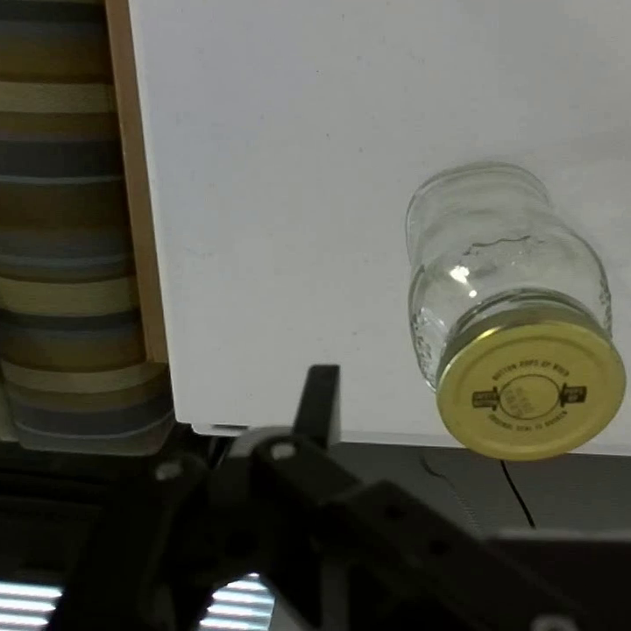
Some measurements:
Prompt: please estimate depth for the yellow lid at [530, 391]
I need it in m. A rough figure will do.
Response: Estimated at 0.22 metres.

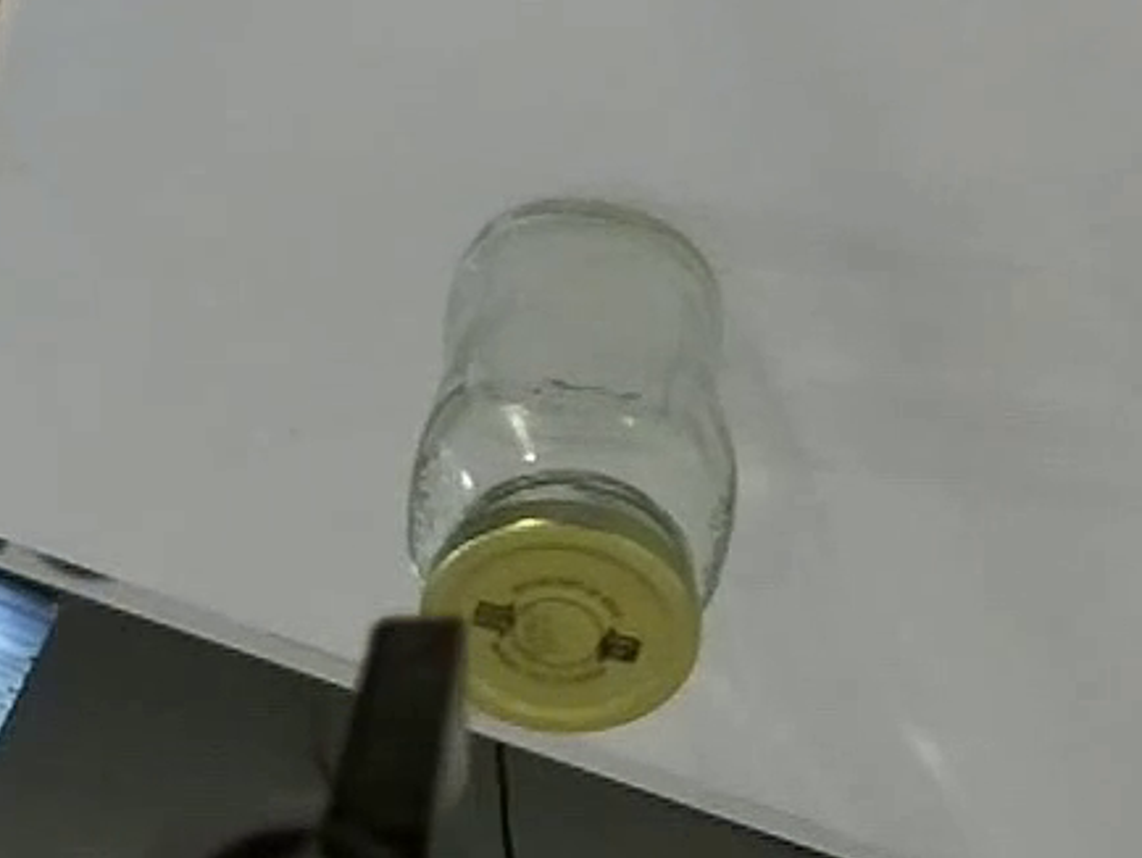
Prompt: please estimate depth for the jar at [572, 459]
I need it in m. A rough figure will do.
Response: Estimated at 0.45 metres.

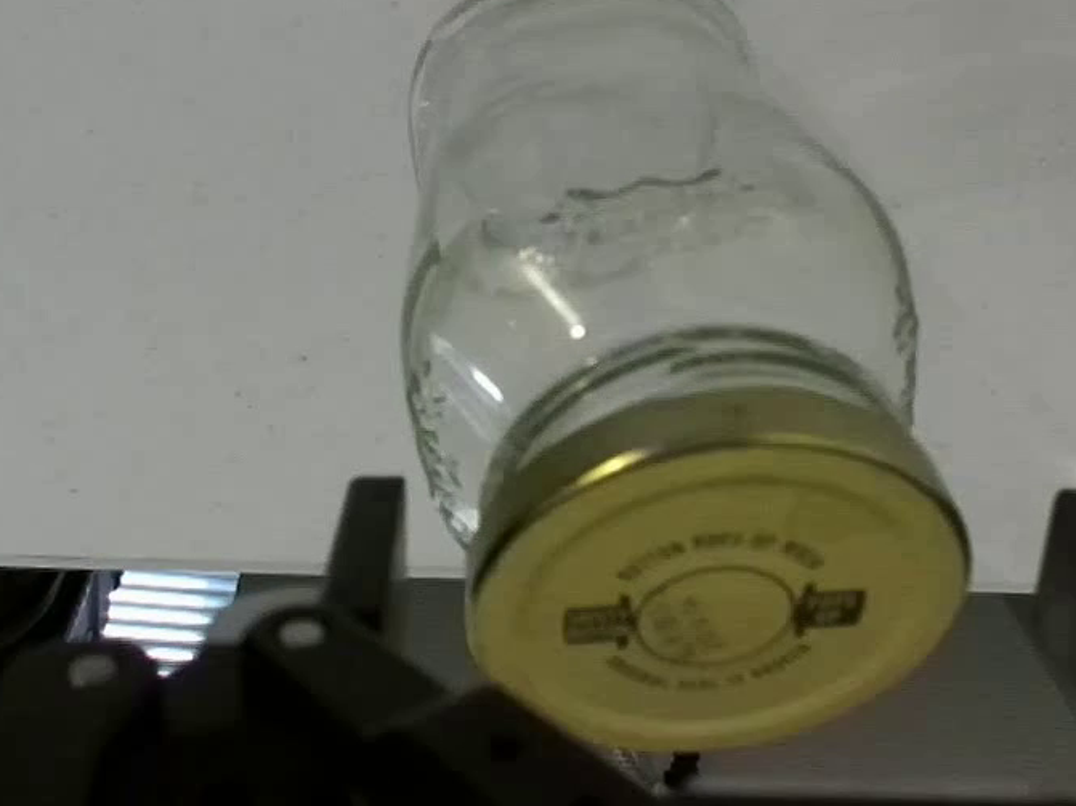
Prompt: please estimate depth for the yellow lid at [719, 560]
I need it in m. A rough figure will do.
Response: Estimated at 0.15 metres.

